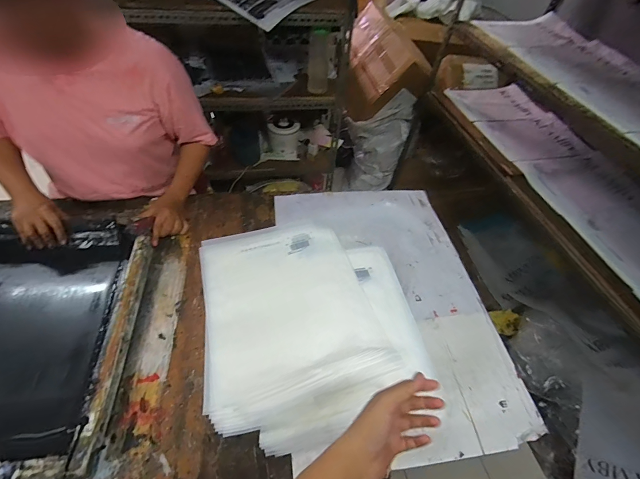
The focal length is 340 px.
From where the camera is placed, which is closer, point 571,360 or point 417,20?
point 571,360

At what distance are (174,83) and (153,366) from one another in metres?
0.64

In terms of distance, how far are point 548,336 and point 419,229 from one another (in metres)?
0.88

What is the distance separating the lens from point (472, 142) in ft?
4.77

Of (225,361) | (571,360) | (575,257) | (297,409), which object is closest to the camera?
(297,409)

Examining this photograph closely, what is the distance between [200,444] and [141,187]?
0.67 metres

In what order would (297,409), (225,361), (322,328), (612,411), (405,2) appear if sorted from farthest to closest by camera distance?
(405,2), (612,411), (322,328), (225,361), (297,409)

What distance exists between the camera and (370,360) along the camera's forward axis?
0.65 meters

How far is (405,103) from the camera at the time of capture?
1736mm

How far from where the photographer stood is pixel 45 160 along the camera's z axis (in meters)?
0.84

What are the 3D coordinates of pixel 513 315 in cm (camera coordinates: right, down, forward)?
(86.7, 34.1, 152.1)

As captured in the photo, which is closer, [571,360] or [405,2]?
[571,360]

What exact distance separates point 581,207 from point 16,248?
1661mm

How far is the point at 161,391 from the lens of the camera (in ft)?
2.08

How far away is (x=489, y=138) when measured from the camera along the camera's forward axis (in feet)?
4.73

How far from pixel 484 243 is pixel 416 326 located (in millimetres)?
1328

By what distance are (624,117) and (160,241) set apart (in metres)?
1.33

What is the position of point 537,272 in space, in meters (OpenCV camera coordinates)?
(1.035, 0.157, 1.614)

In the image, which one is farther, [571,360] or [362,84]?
[362,84]

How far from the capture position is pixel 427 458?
0.57m

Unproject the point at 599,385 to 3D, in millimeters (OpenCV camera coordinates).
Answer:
(982, 515, 1192)

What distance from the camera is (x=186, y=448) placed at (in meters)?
0.57

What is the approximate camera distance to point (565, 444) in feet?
3.90
